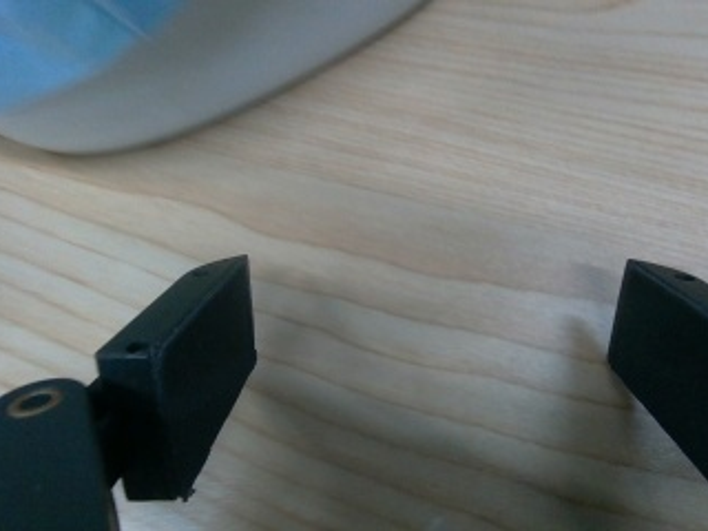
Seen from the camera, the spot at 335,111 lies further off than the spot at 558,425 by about 42 mm.
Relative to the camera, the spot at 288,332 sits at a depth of 111 mm.
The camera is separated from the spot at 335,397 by 104 mm.
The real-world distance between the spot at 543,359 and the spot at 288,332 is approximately 57 mm.
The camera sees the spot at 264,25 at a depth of 113 mm.
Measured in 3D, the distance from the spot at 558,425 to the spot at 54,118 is 131 mm.
